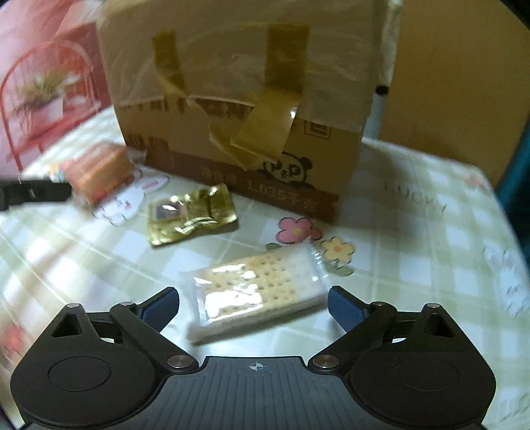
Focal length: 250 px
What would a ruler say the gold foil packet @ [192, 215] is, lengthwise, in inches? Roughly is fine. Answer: About 4 in.
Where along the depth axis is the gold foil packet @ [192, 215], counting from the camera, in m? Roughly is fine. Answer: About 0.25 m.
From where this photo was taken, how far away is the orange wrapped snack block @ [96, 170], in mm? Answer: About 254 mm.
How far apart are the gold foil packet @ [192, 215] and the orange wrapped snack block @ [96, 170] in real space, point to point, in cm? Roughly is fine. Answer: About 15 cm.
